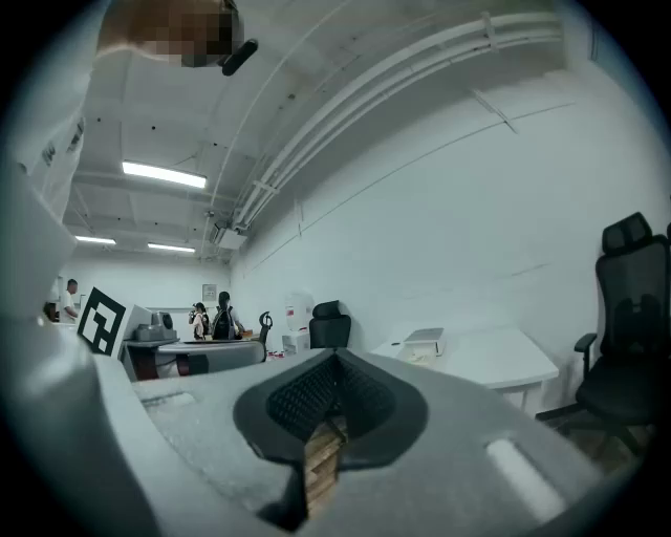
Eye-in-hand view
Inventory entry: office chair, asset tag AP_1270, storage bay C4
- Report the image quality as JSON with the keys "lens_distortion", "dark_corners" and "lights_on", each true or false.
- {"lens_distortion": true, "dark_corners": true, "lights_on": true}
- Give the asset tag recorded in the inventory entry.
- AP_1270
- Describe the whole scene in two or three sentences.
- A wide, fisheye view shows a white-walled office with pipes along the ceiling, desks and black office chairs. A grey gripper with dark, textured jaws fills the foreground, and a few people are visible in the background. Part of a person, with the face pixelated, appears at the upper left.
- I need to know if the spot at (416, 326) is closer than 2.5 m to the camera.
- Yes.
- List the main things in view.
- gripper, office chairs, desks, people, black-and-white marker, ceiling lights, pipes
